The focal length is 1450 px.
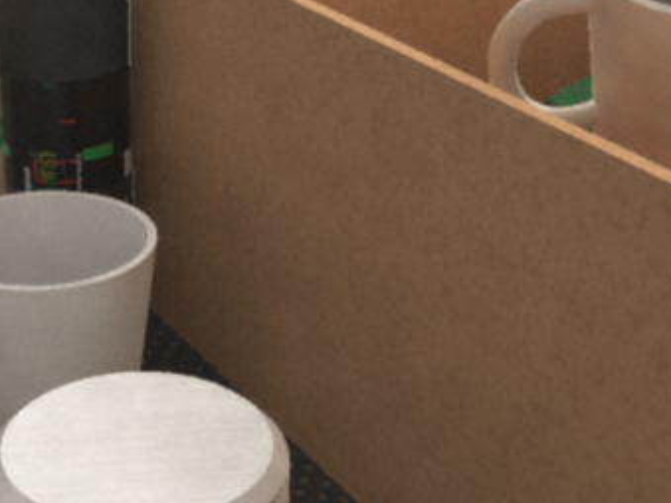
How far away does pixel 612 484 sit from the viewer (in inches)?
15.59

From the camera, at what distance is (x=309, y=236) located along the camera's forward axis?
50.7cm

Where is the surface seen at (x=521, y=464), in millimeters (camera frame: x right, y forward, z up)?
(54, 429, -62)

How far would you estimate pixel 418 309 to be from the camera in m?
0.46

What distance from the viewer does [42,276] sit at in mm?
532

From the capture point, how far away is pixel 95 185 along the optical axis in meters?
0.59

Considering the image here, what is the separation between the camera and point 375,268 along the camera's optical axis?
475 millimetres

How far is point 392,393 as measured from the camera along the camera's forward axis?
48.2cm

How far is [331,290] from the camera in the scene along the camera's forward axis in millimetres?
502

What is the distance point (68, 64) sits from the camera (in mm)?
563
